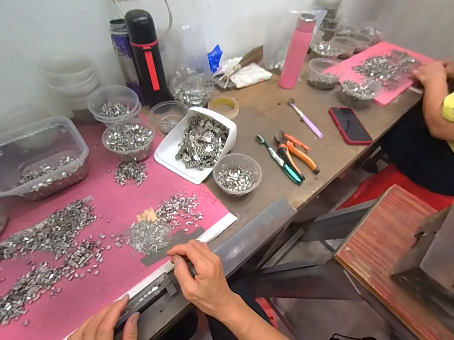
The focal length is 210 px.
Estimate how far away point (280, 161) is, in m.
0.543
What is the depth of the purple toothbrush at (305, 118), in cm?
66.6
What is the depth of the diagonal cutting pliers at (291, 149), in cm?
55.2
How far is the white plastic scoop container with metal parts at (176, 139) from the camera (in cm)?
50.7
